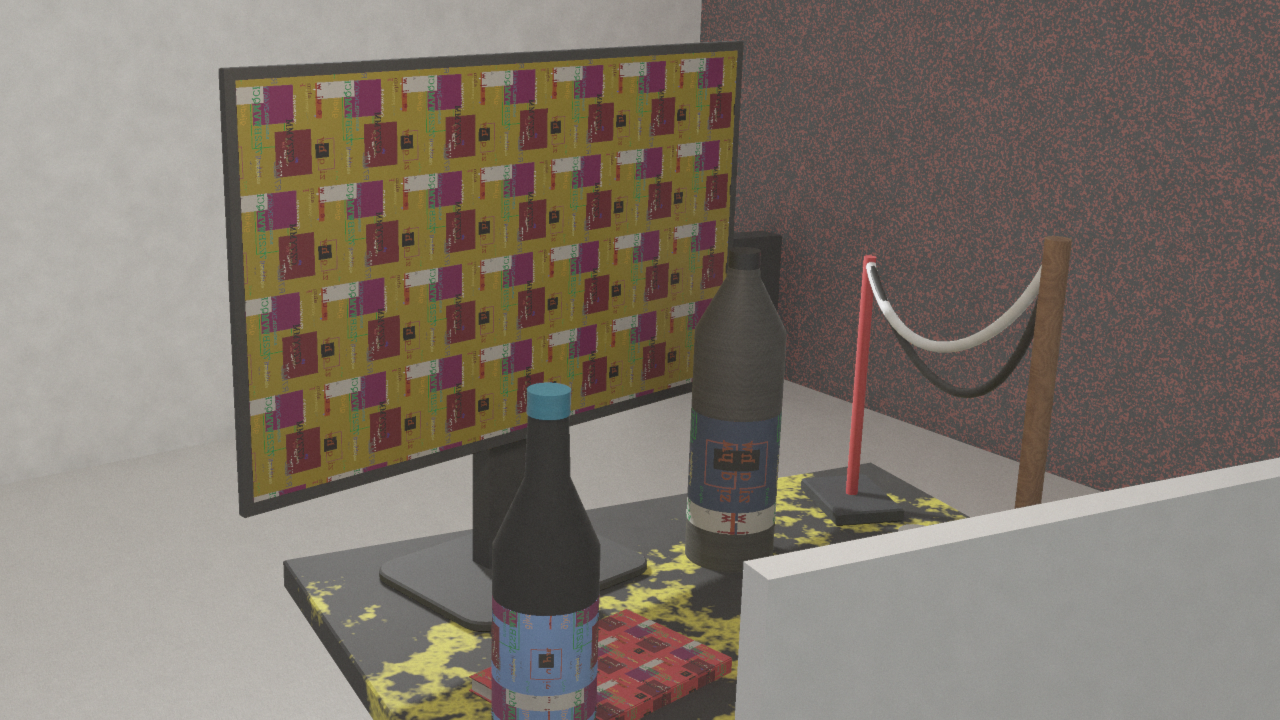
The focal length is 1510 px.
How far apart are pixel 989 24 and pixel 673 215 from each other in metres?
2.580

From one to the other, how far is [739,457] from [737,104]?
360 millimetres

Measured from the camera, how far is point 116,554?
3.231 meters

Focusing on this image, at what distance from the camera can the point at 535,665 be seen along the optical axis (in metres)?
1.042

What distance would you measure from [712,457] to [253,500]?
443 millimetres

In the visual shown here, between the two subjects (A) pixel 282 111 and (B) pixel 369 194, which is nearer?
(A) pixel 282 111

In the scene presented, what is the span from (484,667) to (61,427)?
8.852 ft

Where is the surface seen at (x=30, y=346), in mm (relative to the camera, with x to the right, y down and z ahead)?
(-1437, -32, 3551)

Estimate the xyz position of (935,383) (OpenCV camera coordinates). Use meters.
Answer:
(0.278, 0.022, 1.416)

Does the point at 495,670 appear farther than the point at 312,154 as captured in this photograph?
No

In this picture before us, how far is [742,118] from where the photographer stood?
4.562 metres

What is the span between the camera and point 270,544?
3.307 m

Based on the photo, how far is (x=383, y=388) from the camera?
4.202ft

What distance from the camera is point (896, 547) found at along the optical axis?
2.193 ft

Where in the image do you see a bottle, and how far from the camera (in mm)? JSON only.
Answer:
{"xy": [545, 580], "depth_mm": 1023}

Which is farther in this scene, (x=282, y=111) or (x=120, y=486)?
(x=120, y=486)

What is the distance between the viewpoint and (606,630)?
1.311 metres

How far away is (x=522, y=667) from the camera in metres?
1.045
